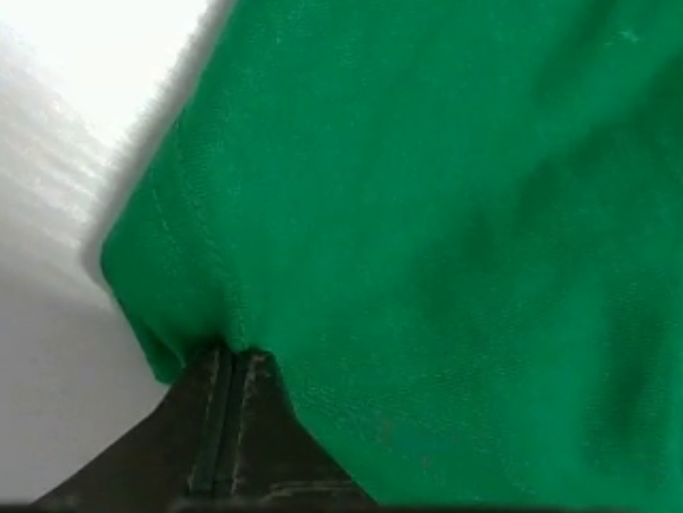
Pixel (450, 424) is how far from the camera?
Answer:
about 164 mm
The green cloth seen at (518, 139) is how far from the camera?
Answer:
about 160 mm
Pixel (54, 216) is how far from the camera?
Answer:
about 137 mm
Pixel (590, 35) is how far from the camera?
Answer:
about 159 mm
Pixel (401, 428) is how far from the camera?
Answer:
about 161 mm
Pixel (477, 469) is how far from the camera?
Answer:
about 168 mm
